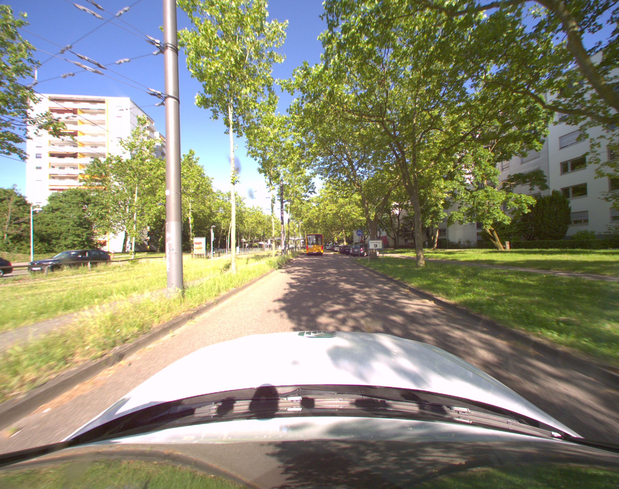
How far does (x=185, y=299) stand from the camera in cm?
568

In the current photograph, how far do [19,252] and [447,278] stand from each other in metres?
48.2

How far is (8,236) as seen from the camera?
29.4 meters

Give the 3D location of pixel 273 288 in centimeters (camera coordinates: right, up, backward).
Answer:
(-142, -158, -815)

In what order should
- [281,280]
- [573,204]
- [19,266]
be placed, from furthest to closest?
1. [573,204]
2. [19,266]
3. [281,280]

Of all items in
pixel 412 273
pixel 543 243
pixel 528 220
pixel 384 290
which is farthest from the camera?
pixel 528 220

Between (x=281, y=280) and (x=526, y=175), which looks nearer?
(x=281, y=280)

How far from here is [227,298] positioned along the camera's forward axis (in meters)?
6.59

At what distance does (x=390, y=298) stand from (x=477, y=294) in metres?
2.03

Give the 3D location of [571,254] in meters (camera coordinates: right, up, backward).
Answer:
(15.59, -0.66, -14.02)

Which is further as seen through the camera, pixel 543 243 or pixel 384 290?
pixel 543 243

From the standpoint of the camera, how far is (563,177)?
81.6 ft

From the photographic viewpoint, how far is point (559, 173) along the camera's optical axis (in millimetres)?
25116

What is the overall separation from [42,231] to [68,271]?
31.0 meters

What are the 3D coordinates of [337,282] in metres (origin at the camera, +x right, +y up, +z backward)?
(0.92, -1.54, -9.15)

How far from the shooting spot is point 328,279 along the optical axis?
998 centimetres

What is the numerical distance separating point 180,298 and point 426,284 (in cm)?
683

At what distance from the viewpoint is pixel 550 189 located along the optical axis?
26.1 m

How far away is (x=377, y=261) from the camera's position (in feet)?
53.0

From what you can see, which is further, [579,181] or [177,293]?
[579,181]

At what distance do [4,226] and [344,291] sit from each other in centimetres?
4639

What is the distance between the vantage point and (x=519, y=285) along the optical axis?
682 cm

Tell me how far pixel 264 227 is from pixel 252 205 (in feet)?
47.0
